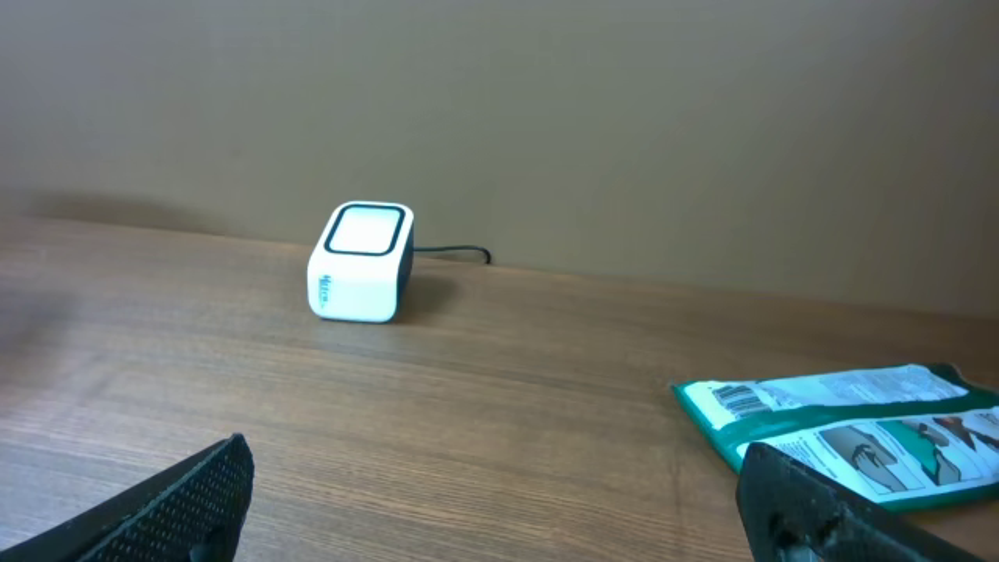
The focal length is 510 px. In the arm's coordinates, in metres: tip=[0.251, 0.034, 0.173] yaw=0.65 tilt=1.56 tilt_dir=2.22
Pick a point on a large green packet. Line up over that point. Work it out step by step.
Large green packet: at (890, 428)
Where the gripper would land: below the picture
Error right in the picture ≈ 0.292 m
Error up in the picture ≈ 0.214 m
Picture right, in the arm's axes = (cos(yaw), sin(yaw)) = (cos(0.65), sin(0.65)) = (0.796, 0.605)
Picture up, in the arm's axes = (-sin(yaw), cos(yaw)) = (-0.605, 0.796)
Move = error right × picture right + error up × picture up = 0.292 × (0.796, 0.605) + 0.214 × (-0.605, 0.796) = (0.103, 0.347) m
Goal = tip + move = (0.251, 0.034) + (0.103, 0.347) = (0.354, 0.381) m
Distance to move = √(0.103² + 0.347²) = 0.362 m
Lined up already (within 0.02 m)? 0.362 ≥ 0.02, so no
